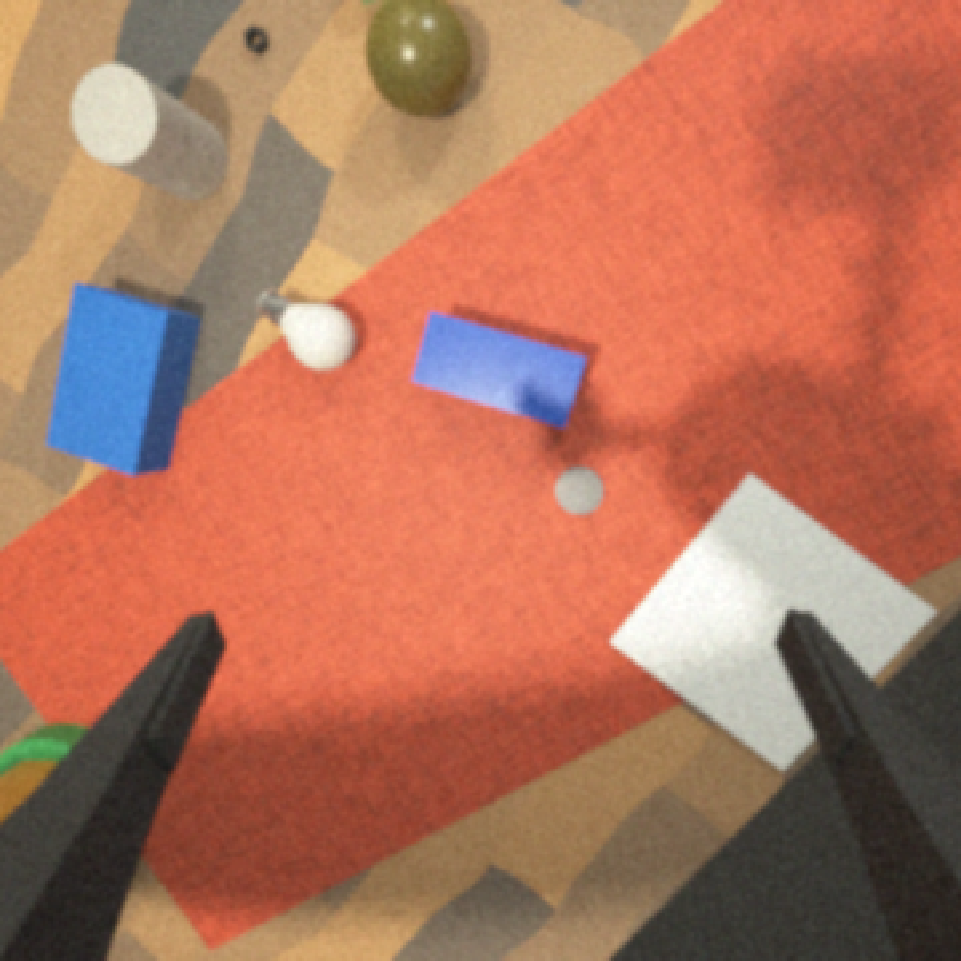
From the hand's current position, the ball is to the left.
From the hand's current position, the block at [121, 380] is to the left.
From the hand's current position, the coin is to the right.
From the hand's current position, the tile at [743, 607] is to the right.
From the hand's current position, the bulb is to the left.
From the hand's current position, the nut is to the left.
